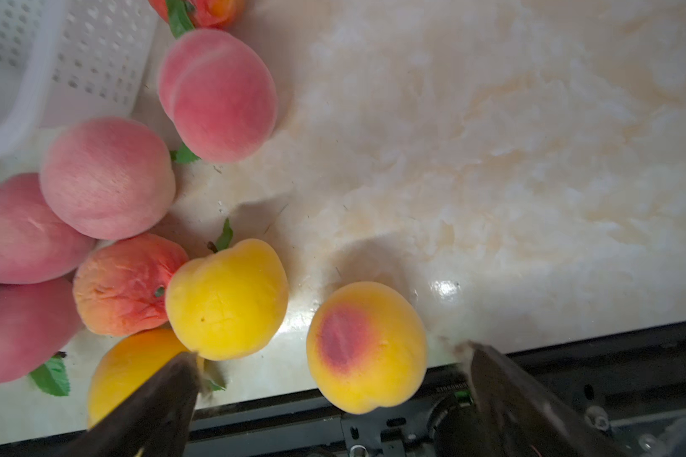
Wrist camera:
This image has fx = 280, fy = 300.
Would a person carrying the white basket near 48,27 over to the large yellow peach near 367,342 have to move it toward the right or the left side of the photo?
Right

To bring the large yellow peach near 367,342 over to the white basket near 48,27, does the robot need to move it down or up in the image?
Up

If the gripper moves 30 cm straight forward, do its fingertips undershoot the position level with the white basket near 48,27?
Nope

